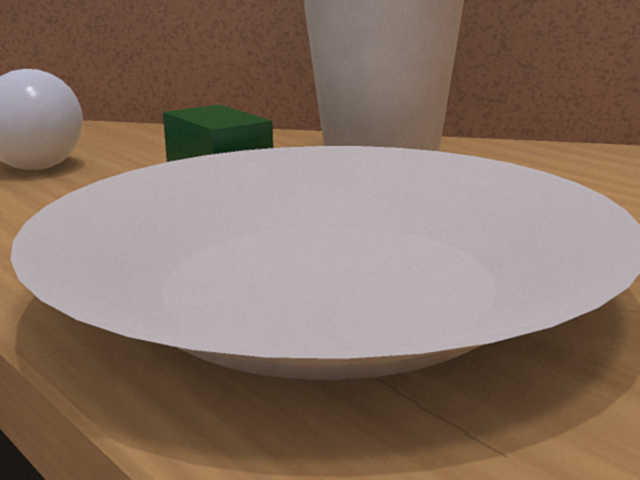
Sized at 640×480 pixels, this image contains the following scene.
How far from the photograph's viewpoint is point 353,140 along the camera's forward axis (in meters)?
0.329

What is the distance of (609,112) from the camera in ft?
1.282

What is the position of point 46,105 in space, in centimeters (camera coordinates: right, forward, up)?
(-11.1, 34.2, 5.5)

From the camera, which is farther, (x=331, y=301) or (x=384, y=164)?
(x=384, y=164)

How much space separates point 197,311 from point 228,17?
24.6 centimetres

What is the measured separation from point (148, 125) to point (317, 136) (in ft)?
0.314

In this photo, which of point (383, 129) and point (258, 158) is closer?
point (258, 158)

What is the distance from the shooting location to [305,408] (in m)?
0.177

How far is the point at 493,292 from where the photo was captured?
8.79 inches

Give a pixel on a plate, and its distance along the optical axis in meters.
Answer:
[328,257], 0.249 meters

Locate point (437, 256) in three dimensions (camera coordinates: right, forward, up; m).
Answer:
(0.035, 0.249, -0.005)

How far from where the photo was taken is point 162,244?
9.86 inches

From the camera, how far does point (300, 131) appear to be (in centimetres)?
43.0

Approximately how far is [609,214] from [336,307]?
0.079m

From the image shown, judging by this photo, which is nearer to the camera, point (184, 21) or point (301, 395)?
point (301, 395)

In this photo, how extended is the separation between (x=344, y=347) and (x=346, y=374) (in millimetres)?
12

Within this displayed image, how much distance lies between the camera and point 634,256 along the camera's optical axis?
196 mm

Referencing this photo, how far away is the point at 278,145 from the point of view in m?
0.401
